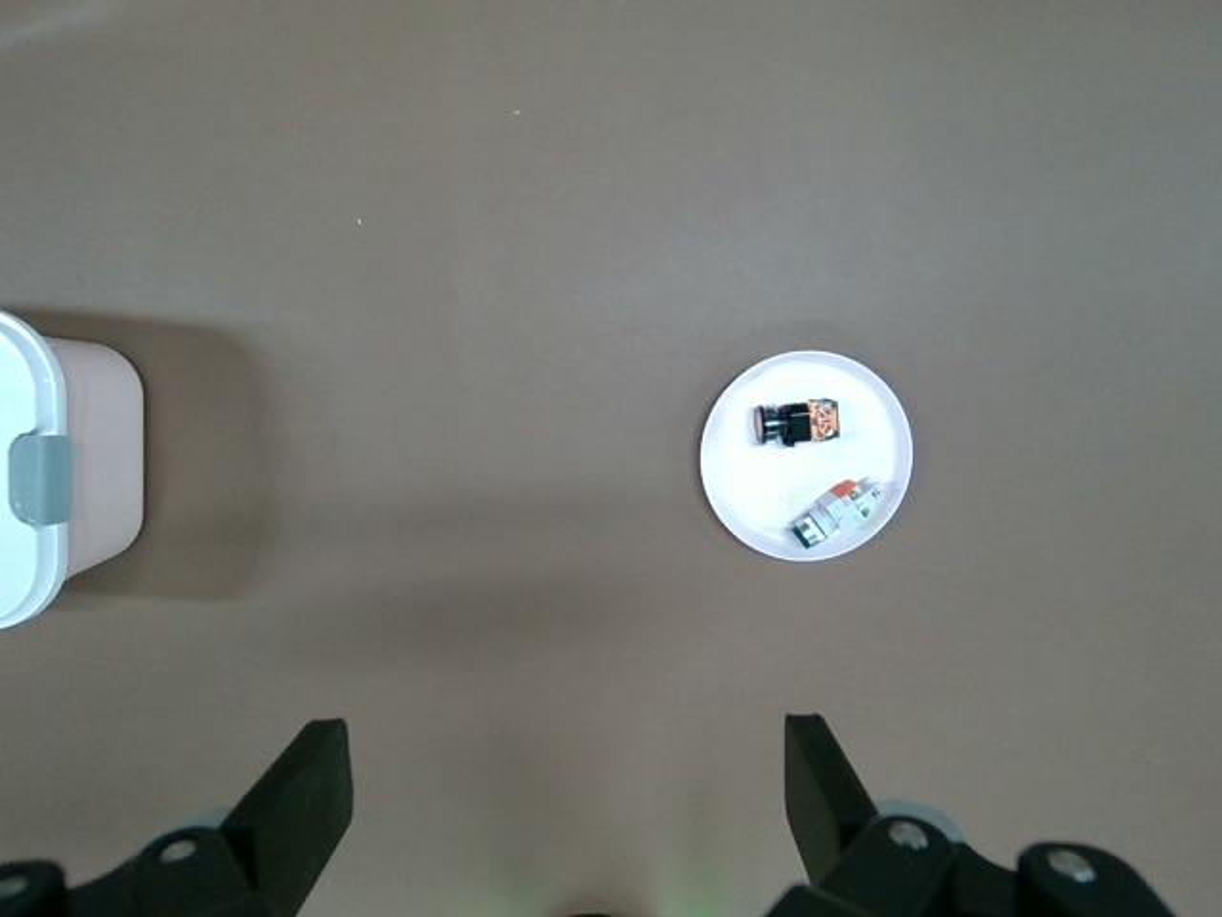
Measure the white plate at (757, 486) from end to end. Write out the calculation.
Real size ≈ 18.5 cm
Edge pixels: (701, 456), (911, 456)
Apparent size = 911 − 701 = 210 px
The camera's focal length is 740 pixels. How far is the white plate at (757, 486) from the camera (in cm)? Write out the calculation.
Distance = focal length × real size / apparent size = 740 × 18.5 / 210 = 65.2 cm
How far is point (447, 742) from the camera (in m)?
0.70
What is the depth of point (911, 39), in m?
0.62
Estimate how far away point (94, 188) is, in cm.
65.0
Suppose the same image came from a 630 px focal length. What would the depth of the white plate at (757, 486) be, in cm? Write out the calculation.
Distance = focal length × real size / apparent size = 630 × 18.5 / 210 = 55.5 cm
